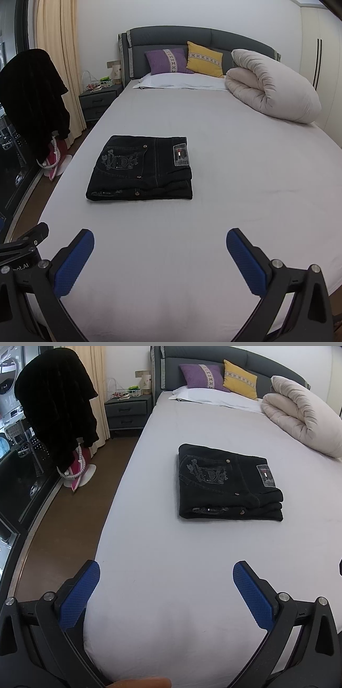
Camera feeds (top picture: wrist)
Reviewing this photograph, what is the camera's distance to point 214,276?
220 millimetres

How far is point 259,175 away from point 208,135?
236 millimetres

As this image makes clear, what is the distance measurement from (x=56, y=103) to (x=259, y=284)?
1350mm

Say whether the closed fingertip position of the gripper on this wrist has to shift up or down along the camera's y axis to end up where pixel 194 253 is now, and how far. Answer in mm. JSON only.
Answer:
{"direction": "down", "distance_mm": 98}

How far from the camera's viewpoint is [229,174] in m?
0.409

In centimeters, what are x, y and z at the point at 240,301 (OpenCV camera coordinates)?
(12.0, 20.7, 17.9)

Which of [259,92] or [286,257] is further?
[259,92]

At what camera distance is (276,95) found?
27.07 inches

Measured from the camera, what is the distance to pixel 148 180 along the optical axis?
0.351 meters

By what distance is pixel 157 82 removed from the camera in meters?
1.196

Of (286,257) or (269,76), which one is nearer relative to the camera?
(286,257)

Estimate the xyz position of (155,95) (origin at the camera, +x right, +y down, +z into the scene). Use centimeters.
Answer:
(-9.4, -51.0, 99.7)

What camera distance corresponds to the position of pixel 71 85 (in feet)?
4.251

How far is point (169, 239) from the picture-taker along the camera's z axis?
10.82 inches

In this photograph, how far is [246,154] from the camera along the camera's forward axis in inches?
18.87

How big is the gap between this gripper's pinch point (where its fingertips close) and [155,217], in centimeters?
19.3

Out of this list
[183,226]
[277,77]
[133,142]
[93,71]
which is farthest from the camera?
[93,71]

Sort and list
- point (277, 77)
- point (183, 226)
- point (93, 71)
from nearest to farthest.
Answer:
point (183, 226) < point (277, 77) < point (93, 71)

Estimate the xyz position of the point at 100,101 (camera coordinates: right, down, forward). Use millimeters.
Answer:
(-739, -768, 1502)

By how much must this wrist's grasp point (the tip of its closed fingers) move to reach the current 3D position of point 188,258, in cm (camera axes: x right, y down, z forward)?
(4.2, 10.3, 12.2)

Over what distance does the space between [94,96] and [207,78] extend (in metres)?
1.162

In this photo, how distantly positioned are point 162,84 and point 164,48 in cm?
63.7

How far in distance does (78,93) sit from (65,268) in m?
1.953

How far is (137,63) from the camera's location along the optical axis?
4.762 ft

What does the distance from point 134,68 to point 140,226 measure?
1.744 meters

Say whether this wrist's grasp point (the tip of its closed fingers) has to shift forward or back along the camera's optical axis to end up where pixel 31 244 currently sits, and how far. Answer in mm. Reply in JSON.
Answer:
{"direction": "back", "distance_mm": 27}

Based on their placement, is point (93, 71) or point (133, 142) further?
point (93, 71)
